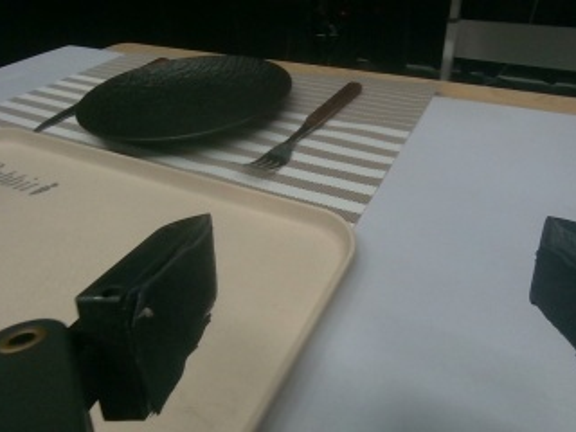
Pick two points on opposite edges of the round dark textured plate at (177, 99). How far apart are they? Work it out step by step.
Physical size ≈ 20.4 cm
Edges: (75, 112), (290, 85)
Apparent size = √((290 - 75)² + (112 - 85)²) = 217 px
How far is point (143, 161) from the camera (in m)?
0.31
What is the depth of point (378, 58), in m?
1.90
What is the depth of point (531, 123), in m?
0.37
